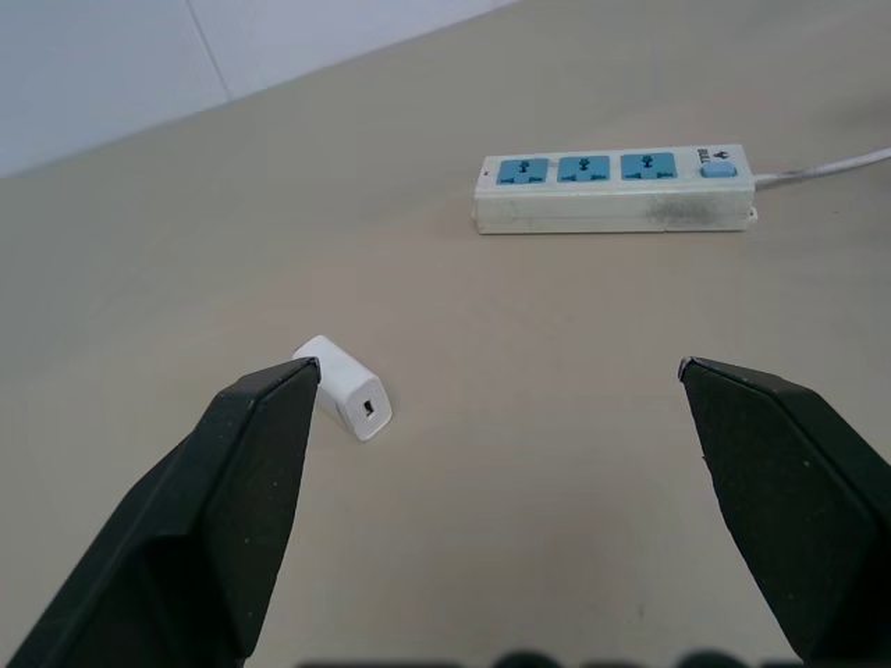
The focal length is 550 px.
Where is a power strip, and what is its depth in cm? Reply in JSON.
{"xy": [673, 188], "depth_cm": 34.0}
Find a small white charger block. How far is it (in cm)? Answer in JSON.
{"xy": [351, 395], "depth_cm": 27.0}
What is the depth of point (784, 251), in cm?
33.1
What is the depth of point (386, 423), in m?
0.287
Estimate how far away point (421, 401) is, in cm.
29.5
